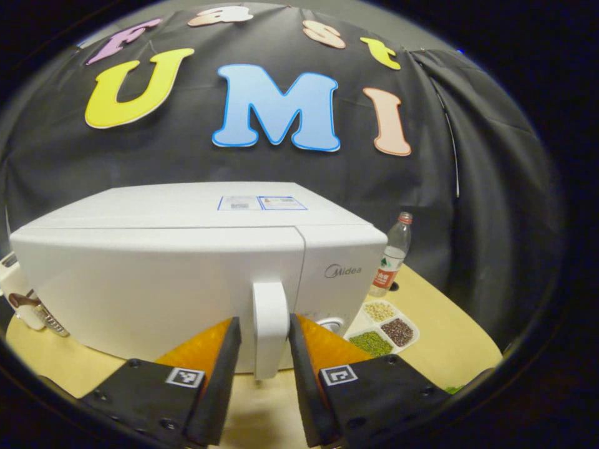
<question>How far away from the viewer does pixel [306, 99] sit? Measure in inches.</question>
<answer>about 18.8 in</answer>
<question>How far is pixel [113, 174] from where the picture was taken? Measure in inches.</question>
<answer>about 12.5 in</answer>
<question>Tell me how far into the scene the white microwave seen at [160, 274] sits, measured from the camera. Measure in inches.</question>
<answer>about 4.1 in</answer>
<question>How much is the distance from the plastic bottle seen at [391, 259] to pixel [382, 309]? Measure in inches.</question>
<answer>about 5.2 in</answer>
